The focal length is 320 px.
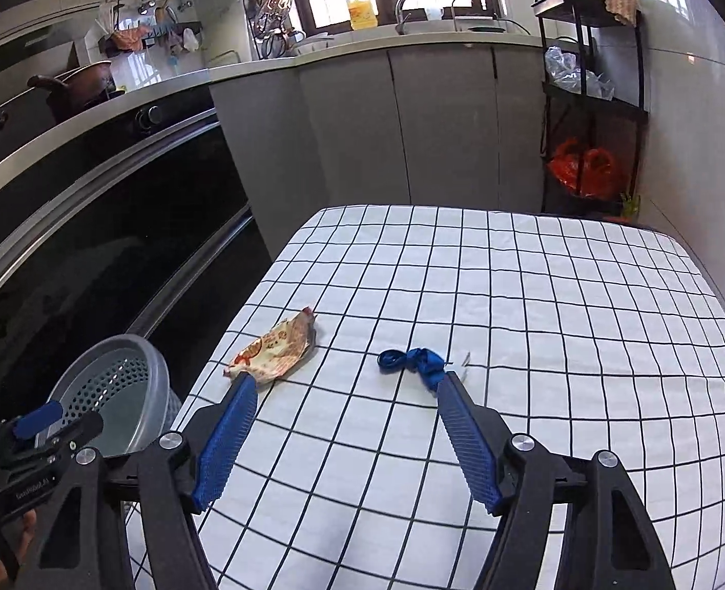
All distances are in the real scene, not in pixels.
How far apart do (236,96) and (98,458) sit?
36.36 inches

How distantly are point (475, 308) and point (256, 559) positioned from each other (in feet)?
1.015

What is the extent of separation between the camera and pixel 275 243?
3.224 ft

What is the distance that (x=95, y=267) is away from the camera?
1.353 feet

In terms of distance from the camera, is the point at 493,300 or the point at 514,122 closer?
the point at 493,300

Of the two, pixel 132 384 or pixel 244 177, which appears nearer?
pixel 132 384

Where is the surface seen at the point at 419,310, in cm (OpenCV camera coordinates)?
(6.1, 1.6, 33.2)

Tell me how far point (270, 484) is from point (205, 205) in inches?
26.21

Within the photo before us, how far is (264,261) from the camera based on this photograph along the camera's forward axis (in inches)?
36.62

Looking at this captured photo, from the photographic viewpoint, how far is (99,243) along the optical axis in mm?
415

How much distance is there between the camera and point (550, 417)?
0.694 ft

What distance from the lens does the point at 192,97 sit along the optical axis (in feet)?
1.835

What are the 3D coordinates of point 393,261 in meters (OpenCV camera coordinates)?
(0.040, -0.043, 0.406)

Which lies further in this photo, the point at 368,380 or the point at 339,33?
the point at 339,33

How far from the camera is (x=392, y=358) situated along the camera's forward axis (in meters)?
0.274

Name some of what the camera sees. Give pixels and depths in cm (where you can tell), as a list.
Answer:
- crumpled orange-and-white snack wrapper [276,347]: 30.9 cm
- checked tablecloth [525,314]: 29.9 cm
- grey perforated bin [141,365]: 37.3 cm
- knotted blue strip [417,362]: 26.5 cm
- black shelf rack [592,109]

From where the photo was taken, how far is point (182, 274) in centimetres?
62.6

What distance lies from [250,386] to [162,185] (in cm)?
63.4
